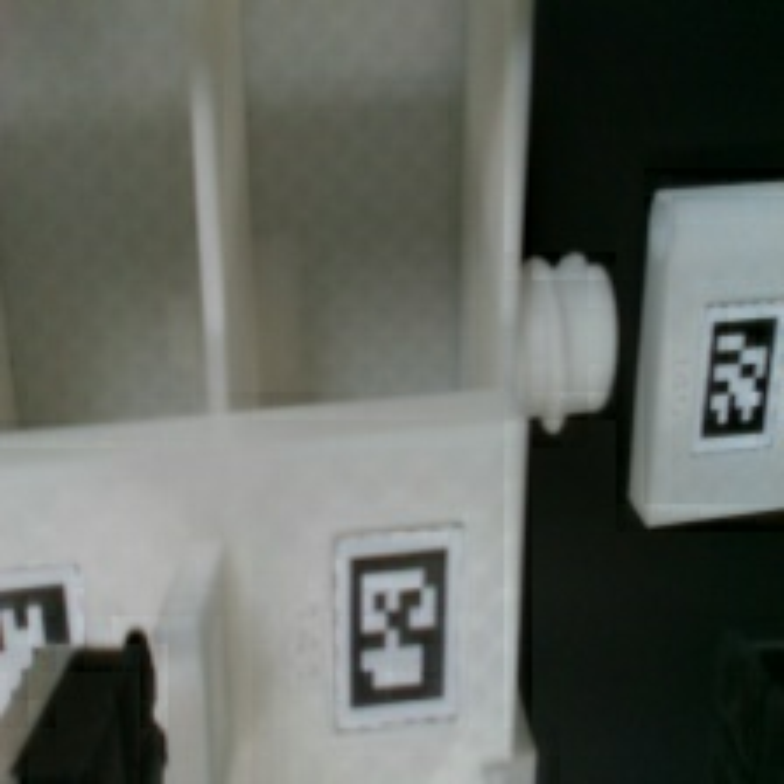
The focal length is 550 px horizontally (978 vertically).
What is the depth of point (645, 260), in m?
0.163
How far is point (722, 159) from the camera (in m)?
0.164
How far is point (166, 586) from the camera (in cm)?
12.1
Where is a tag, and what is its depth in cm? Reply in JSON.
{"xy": [397, 631], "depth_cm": 12.7}
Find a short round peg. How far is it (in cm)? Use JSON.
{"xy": [561, 341], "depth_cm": 13.1}
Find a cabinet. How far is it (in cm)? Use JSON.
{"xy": [316, 456], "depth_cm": 11.9}
